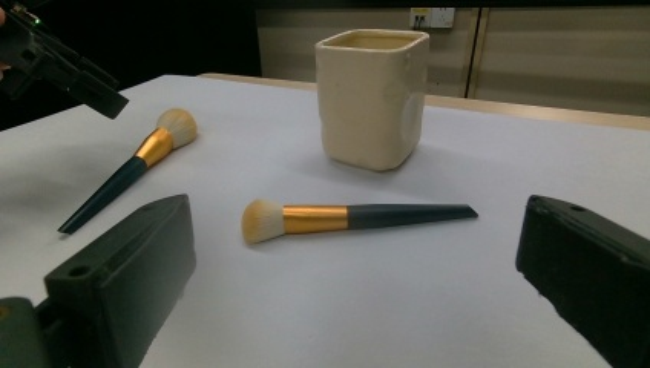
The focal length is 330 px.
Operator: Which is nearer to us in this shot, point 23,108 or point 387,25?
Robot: Point 23,108
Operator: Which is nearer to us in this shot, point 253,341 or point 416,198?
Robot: Point 253,341
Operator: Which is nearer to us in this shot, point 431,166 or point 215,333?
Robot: Point 215,333
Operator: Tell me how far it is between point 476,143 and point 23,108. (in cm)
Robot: Roughly 131.8 cm
